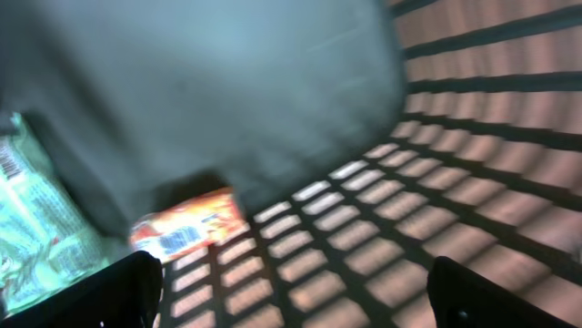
Query: How far does the pale green packet lie from the point of view of this shot?
A. 195 mm
B. 118 mm
Result: A
Query: Quick one: lateral offset from the jaws to the pale green packet?
A. 159 mm right
B. 159 mm left
Result: B
